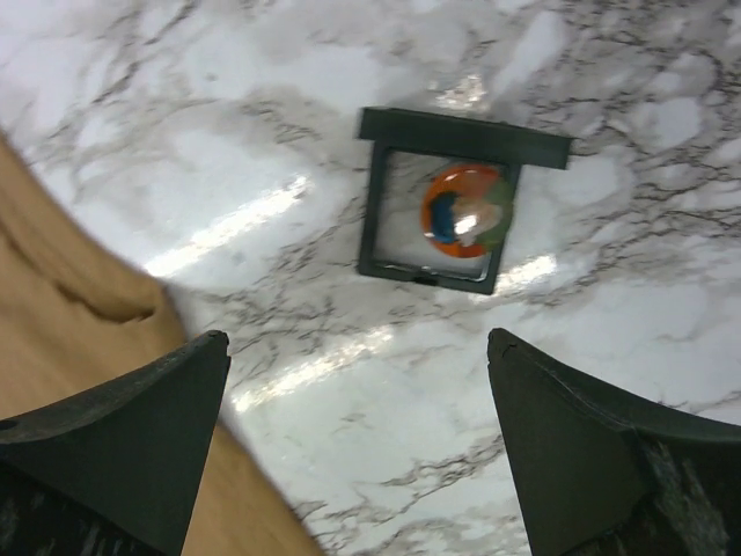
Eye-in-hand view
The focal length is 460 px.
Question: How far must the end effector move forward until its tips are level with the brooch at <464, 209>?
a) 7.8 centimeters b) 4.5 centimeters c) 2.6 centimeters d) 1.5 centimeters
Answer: a

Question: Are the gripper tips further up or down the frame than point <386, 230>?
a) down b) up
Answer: a

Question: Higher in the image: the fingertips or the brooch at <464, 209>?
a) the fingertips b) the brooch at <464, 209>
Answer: b

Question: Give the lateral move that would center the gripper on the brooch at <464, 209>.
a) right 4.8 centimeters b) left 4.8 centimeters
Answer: a

